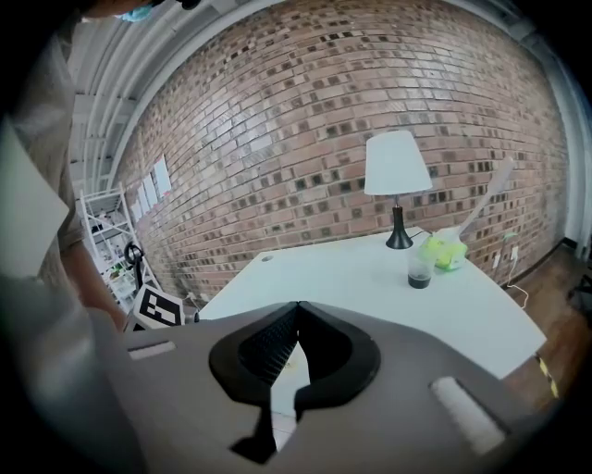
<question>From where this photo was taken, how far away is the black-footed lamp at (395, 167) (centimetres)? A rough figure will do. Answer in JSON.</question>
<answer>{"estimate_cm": 30}</answer>
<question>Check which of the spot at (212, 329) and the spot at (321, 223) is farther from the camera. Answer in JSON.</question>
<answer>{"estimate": "spot at (321, 223)"}</answer>
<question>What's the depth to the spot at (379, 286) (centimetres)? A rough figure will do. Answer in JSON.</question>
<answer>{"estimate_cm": 29}</answer>
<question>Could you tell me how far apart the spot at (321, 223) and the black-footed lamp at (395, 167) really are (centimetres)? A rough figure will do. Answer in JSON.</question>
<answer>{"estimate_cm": 38}</answer>
